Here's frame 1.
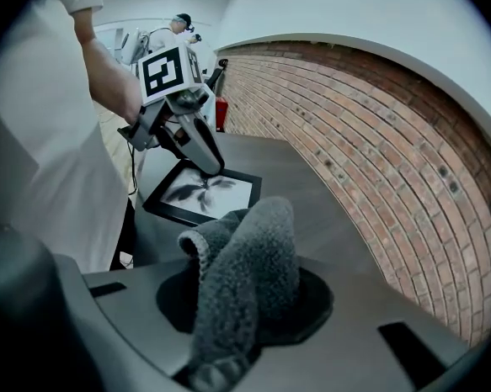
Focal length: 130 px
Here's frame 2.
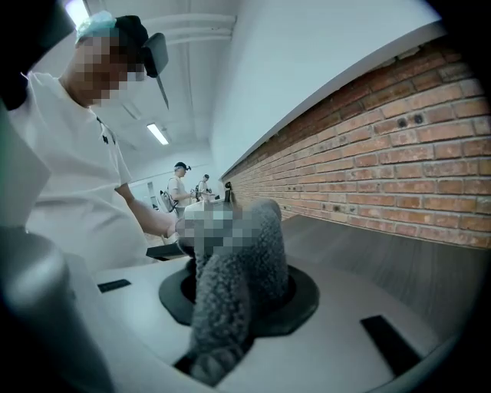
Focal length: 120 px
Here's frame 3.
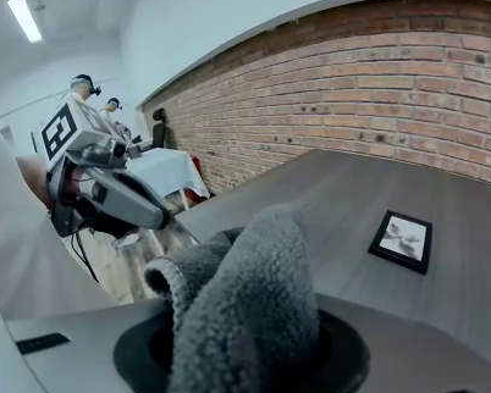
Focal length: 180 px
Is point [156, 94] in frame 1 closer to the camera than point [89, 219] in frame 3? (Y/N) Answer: Y
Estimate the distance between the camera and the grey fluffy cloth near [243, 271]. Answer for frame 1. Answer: 8.1 centimetres
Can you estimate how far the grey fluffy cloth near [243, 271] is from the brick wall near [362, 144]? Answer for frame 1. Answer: 68.1 centimetres
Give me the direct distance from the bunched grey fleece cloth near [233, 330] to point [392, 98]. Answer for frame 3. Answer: 92.2 centimetres
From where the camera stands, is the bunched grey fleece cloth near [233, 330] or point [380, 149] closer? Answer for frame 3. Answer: the bunched grey fleece cloth near [233, 330]
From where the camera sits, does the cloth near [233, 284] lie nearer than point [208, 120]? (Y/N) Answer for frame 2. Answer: Y
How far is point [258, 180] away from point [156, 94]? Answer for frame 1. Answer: 19.0 centimetres
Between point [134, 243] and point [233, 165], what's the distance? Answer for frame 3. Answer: 126.0 centimetres
